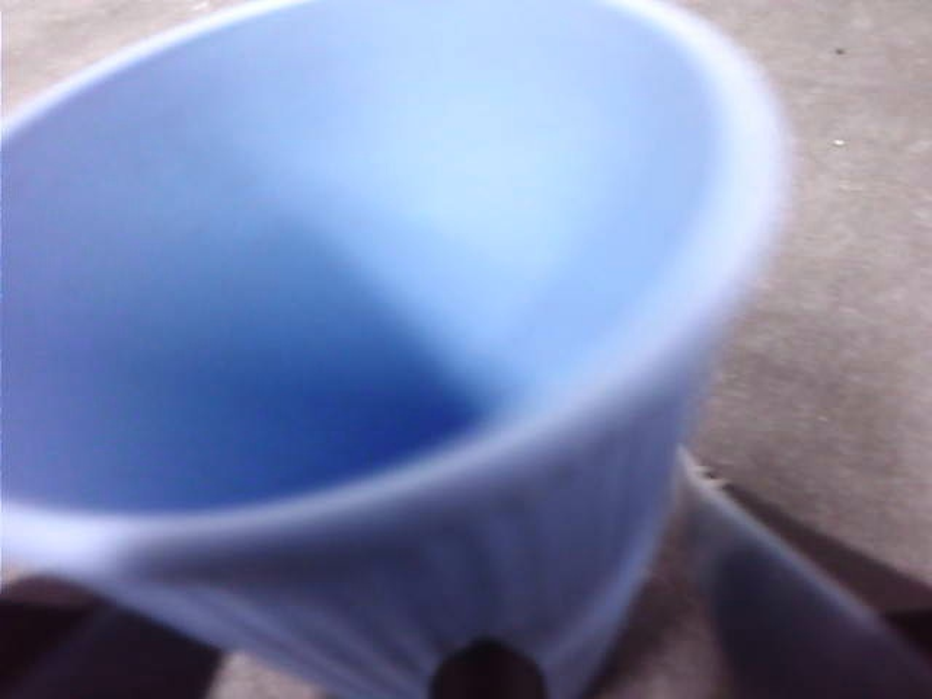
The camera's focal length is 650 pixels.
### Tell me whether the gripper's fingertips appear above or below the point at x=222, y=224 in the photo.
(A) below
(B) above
(A)

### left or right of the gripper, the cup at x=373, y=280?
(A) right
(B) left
(B)

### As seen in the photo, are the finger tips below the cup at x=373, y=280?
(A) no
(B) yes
(B)

